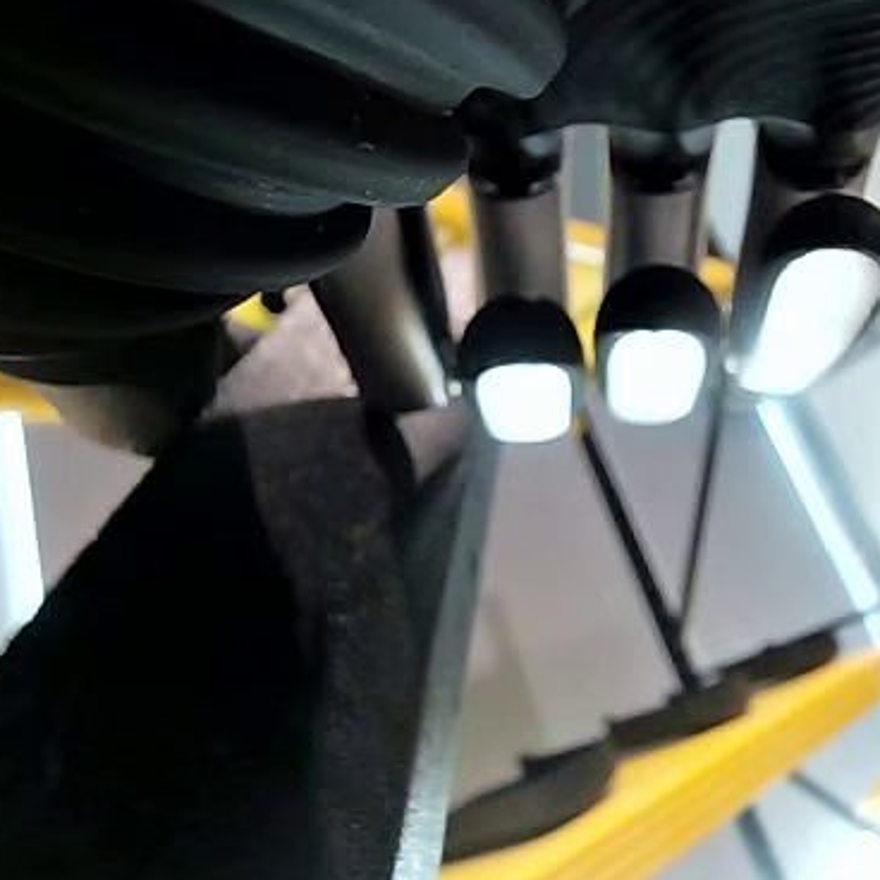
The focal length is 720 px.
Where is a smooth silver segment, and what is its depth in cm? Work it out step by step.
Position in the image: (522, 254)
Edge pixels: (517, 189), (523, 297)
Size in the image = sqrt((523 - 517)**2 + (297 - 189)**2) = 108 px
Real size ~ 1.8 cm
Distance from the camera = focal length * real size / size in the image = 720 * 1.8 / 108 = 12.0 cm
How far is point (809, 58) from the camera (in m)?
0.083
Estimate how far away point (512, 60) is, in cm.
7.1
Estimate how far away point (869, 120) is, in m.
0.093
